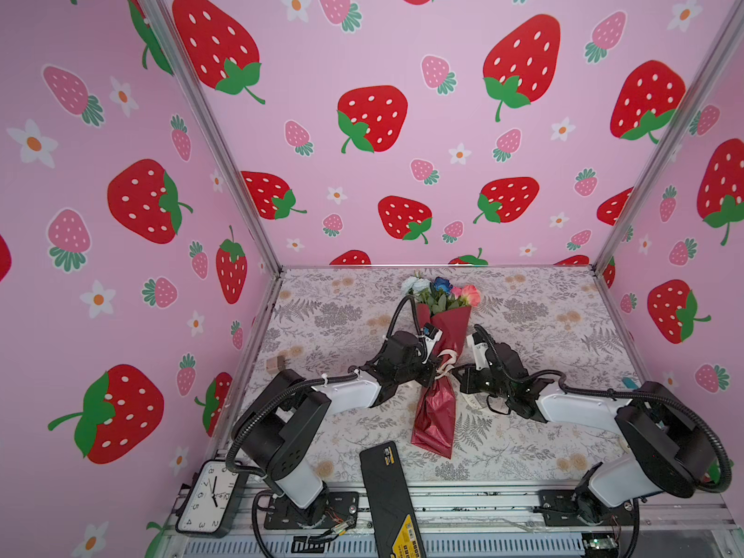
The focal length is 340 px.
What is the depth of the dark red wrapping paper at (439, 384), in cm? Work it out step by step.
Edges: (435, 455), (443, 314)
Real span: about 39.7 cm
Apparent span = sqrt((443 - 435)^2 + (455 - 314)^2) = 141 px
Depth = focal length * real span / apparent span = 340 * 39.7 / 141 = 95.7 cm
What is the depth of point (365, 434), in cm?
87.0
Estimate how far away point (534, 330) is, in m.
1.075
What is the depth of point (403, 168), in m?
0.991
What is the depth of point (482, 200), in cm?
107.3
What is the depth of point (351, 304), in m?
1.135
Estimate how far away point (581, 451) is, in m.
0.839
